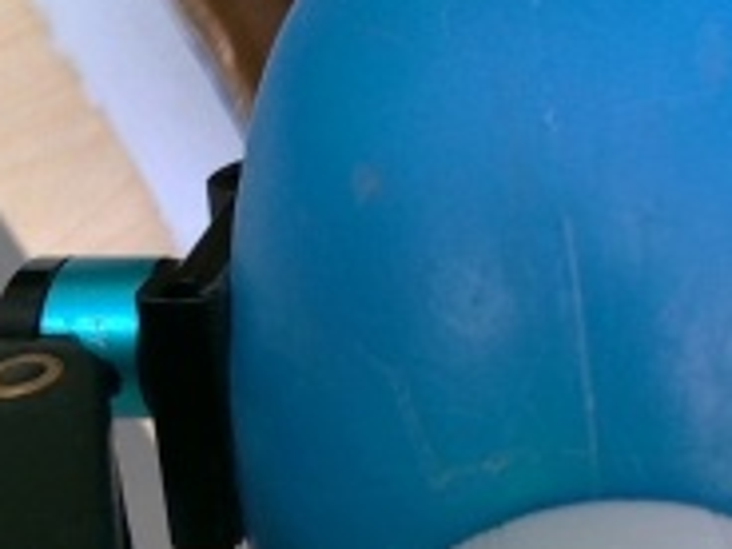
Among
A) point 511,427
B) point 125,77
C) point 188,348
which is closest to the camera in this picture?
point 511,427

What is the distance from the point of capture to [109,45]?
376mm

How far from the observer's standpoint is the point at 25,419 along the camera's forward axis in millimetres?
72

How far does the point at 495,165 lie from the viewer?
65 mm

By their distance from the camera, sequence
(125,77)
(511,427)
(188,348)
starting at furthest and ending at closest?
(125,77) > (188,348) > (511,427)

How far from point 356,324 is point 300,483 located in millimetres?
13

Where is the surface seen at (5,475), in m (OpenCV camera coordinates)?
(-0.025, 0.014, 0.066)

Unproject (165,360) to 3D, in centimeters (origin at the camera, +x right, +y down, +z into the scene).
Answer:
(-1.8, 0.8, 8.3)

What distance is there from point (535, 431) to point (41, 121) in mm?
381

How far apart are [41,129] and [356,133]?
0.36 m

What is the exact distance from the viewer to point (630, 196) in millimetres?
63

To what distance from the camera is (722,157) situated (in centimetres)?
6.4

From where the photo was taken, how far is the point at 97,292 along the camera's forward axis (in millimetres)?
92

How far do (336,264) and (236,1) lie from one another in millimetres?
161

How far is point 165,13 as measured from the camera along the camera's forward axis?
1.195 feet

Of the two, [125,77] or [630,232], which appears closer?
[630,232]

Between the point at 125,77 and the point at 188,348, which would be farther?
the point at 125,77

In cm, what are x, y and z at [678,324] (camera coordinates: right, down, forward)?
(2.3, 0.4, 6.1)

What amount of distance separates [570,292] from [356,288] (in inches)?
0.64

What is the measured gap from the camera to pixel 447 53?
0.07 metres

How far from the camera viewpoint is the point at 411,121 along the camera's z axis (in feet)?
0.22

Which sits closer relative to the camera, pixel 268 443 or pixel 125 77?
pixel 268 443
